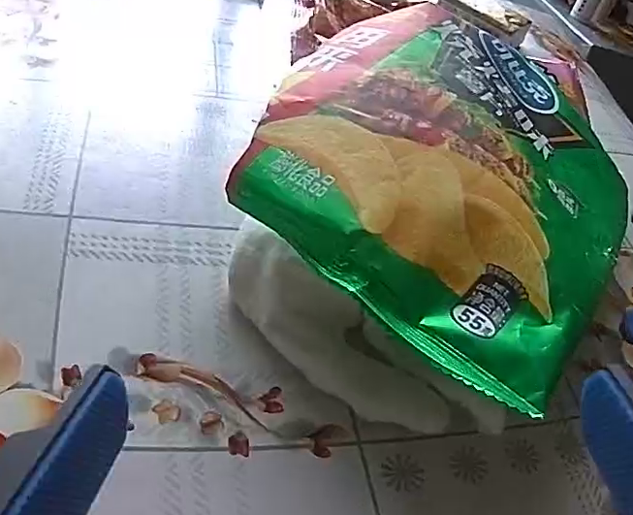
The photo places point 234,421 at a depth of 18.2 centimeters.
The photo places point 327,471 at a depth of 17.8 centimeters.
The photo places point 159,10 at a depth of 35.3 centimeters.
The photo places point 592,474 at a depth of 20.0 centimeters.
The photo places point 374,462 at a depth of 18.5 centimeters.
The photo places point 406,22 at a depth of 24.8 centimeters.
